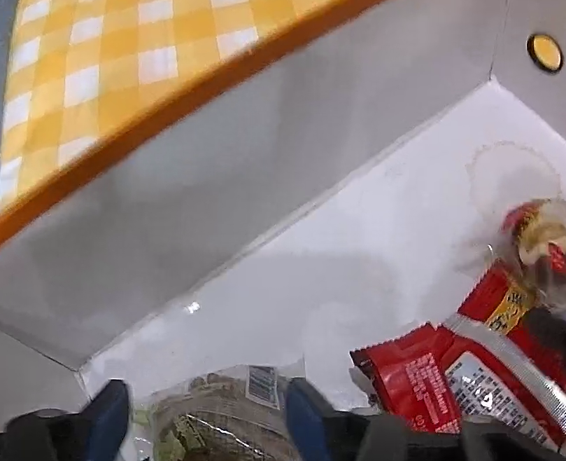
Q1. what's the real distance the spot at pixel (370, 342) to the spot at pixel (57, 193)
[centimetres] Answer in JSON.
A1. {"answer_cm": 14.6}

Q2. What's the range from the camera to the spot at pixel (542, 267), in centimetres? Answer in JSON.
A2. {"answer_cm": 18.9}

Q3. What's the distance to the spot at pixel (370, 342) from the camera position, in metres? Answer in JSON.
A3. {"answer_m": 0.227}

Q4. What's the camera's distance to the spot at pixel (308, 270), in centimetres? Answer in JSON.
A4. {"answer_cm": 24.6}

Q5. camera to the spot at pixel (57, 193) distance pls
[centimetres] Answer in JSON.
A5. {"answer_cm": 15.2}

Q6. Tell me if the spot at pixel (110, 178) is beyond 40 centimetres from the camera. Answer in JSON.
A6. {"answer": false}

